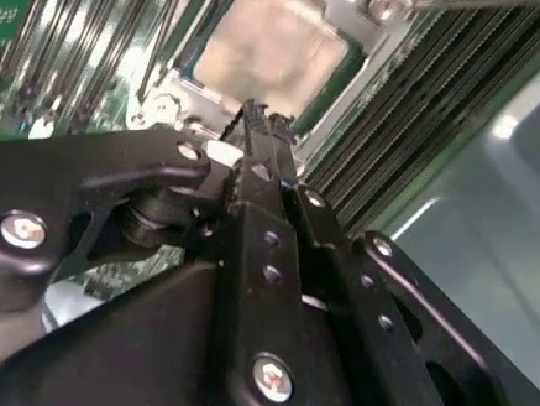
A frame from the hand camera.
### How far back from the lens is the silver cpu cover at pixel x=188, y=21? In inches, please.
About 6.2 inches.

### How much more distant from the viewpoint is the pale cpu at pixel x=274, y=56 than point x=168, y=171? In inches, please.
About 2.4 inches.

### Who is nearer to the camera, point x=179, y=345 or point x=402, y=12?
Point x=179, y=345.

